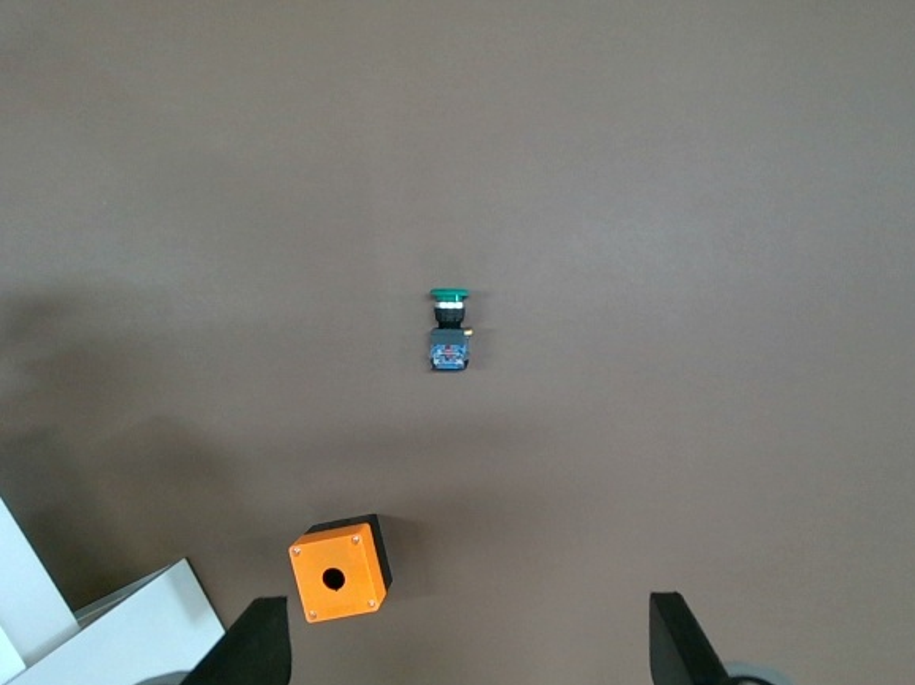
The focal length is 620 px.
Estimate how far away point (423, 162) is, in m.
0.596
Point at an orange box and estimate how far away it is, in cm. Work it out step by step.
Position in the image: (339, 557)
Edge pixels: (330, 523), (351, 614)
Size in pixels = √((351 - 330)² + (614 - 523)²) = 93 px
Actual size ≈ 9.1 cm
Depth = focal length · actual size / size in pixels = 620 · 9.1 / 93 = 60.7 cm
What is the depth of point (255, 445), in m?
0.637
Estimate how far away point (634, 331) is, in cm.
60.8
